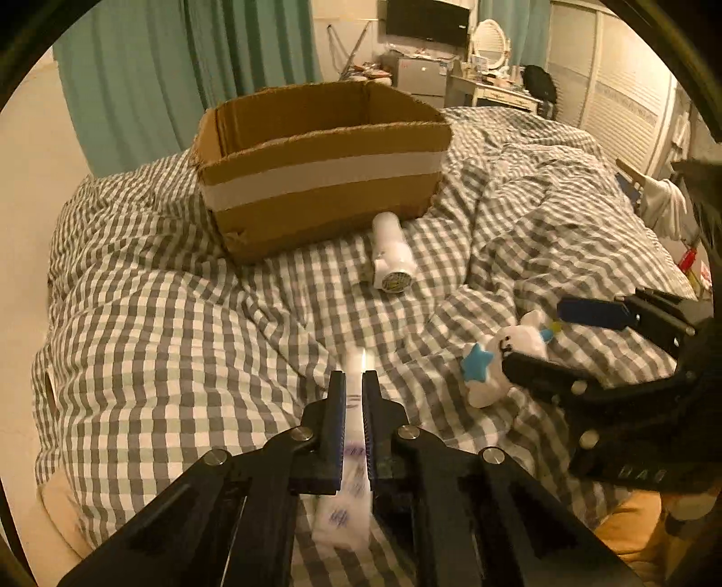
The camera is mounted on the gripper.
Prompt: Which is closest to the camera between the cardboard box located at (324, 181) and the surface at (283, 85)?
Response: cardboard box located at (324, 181)

Prompt: distance from camera to the surface at (396, 459) (millimeters)? Just the number.
Response: 76

Prompt: Find the depth of the surface at (223, 444). Report lengths in millimeters. Just the number.
Response: 139

Prompt: Give the pixel coordinates of a plush toy.
Response: (493, 378)

